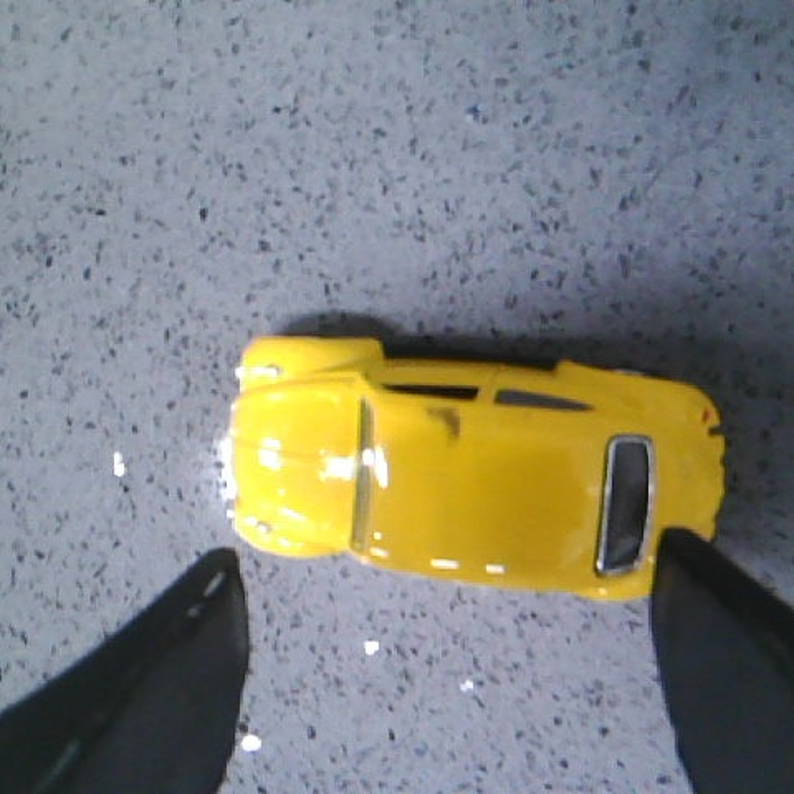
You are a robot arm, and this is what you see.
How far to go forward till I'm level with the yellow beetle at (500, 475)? 4 centimetres
